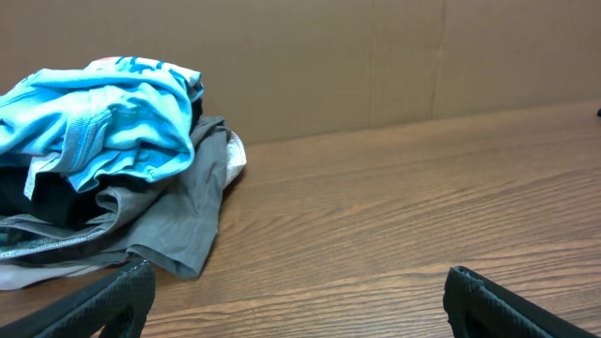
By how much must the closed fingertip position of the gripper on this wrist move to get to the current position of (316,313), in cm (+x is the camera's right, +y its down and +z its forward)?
(1.5, 9.7, 18.1)

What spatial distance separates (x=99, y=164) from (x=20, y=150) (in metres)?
0.07

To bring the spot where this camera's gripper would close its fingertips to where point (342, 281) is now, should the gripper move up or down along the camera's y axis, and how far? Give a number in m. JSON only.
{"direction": "down", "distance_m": 0.078}

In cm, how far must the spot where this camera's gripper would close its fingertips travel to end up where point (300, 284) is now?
22.6

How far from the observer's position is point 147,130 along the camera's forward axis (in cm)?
29.5

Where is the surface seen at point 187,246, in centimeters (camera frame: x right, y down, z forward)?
(-11.8, 7.9, 31.4)

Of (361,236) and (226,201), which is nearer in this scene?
(361,236)

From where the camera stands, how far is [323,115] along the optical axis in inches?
24.45

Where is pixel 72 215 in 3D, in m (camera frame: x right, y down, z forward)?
(-0.214, 0.043, 0.282)

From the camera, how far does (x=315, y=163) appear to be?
0.53 m

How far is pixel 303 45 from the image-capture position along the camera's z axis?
55.1 centimetres

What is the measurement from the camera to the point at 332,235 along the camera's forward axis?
365mm

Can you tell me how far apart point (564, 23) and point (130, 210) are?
2.778 ft

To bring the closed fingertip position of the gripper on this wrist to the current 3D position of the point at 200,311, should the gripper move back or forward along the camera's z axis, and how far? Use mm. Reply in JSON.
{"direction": "forward", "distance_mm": 193}

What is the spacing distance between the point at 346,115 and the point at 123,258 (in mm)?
468

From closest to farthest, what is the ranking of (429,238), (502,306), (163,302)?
(502,306), (163,302), (429,238)

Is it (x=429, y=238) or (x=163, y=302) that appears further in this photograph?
(x=429, y=238)

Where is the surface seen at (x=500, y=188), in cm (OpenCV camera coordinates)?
(27.5, 2.6, 41.9)

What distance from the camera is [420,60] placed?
0.60 m

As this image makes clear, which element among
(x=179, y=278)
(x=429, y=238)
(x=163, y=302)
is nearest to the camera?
(x=163, y=302)

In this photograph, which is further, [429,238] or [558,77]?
[558,77]

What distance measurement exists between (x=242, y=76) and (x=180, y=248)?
14.00 inches

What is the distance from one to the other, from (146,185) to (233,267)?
0.410 ft

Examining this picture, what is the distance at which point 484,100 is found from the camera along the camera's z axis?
670 mm

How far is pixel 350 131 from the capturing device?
2.086ft

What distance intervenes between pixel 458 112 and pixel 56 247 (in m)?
0.72

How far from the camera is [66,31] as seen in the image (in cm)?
48.2
